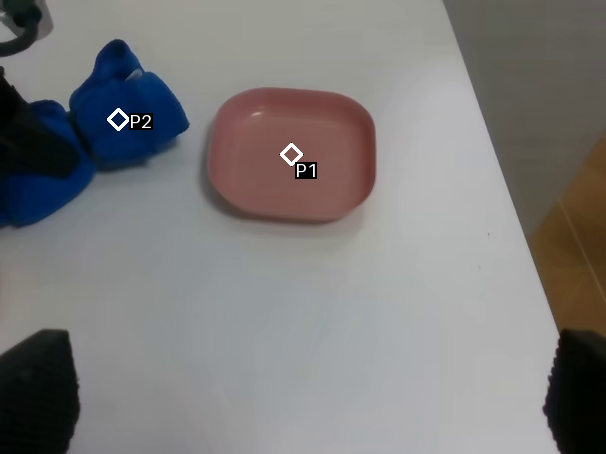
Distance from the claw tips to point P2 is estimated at 37.9 cm.
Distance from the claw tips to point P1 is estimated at 40.9 cm.
